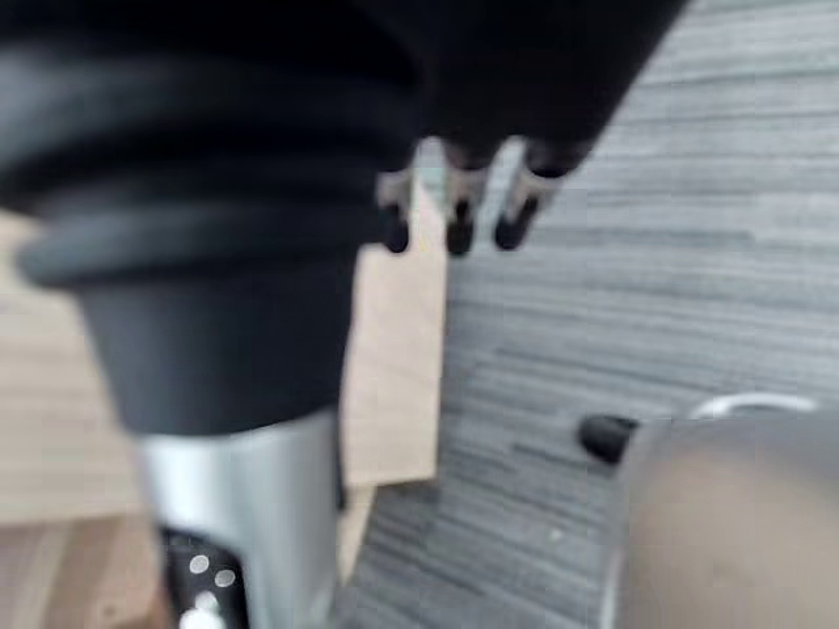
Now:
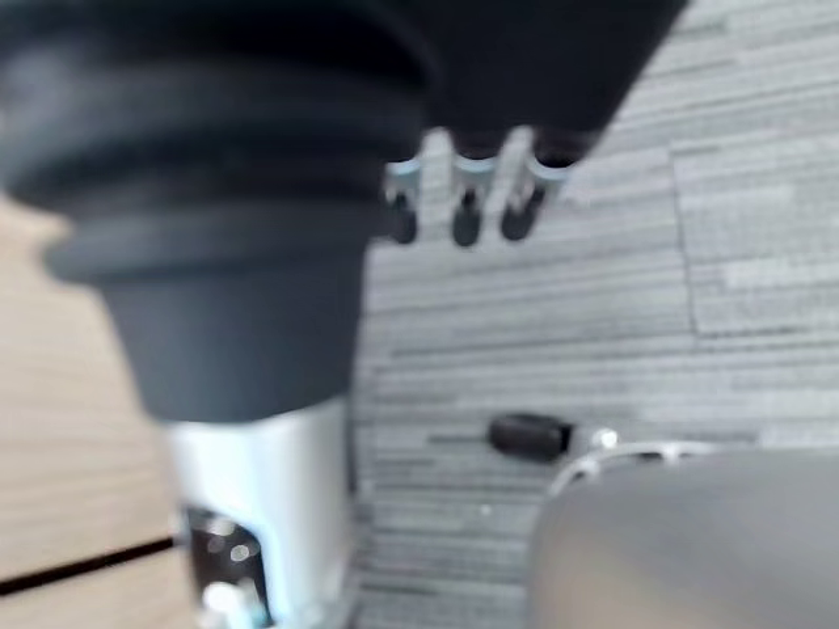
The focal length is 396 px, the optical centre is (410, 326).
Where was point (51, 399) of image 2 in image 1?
hidden
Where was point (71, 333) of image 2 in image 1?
hidden
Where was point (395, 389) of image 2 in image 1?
[491, 386]
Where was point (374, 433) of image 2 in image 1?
[459, 422]
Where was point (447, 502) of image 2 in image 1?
[518, 514]
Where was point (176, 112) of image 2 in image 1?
on the gripper
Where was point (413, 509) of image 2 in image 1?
[481, 508]
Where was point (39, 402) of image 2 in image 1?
hidden
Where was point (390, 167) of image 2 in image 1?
on the gripper
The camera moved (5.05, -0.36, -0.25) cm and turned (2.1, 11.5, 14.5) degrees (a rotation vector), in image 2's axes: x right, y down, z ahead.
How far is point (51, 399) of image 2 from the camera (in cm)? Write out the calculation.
In image 1: hidden, so can't triangulate
Depth ≈ 31.2 cm
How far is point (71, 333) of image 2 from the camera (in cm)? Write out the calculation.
In image 1: hidden, so can't triangulate
Depth ≈ 33.0 cm
